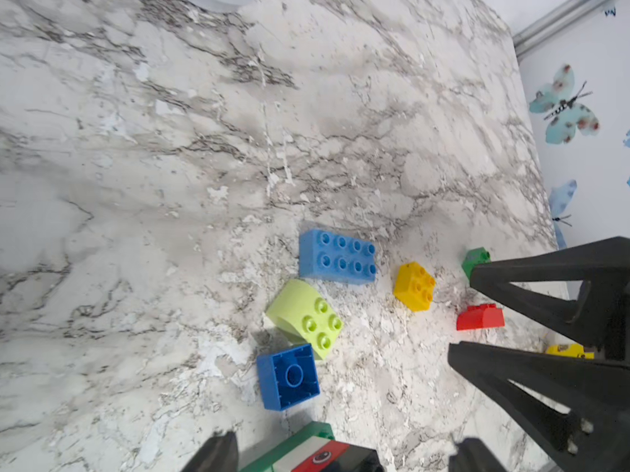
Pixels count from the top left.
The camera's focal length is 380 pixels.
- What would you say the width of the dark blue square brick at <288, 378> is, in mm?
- About 38 mm.
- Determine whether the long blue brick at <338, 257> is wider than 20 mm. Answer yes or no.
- yes
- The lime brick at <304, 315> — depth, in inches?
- Approximately 10.2 in.
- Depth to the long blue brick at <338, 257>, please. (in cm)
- Around 28.9 cm.
